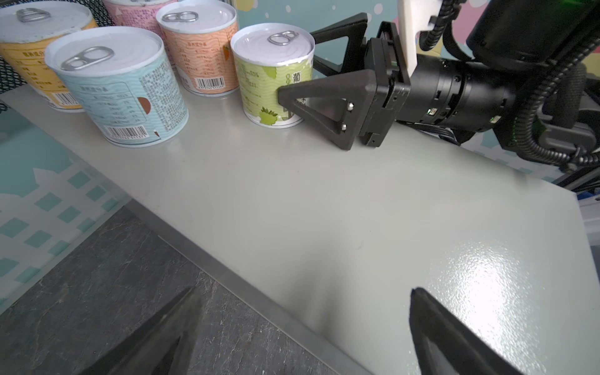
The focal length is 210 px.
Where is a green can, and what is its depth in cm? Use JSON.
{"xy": [273, 48], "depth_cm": 18.2}
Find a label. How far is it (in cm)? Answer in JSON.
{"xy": [261, 80], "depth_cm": 17.8}
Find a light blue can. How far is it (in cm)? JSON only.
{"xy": [111, 64], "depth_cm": 15.0}
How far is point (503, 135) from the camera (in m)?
0.194
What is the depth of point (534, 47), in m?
0.142
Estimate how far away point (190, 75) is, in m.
0.221
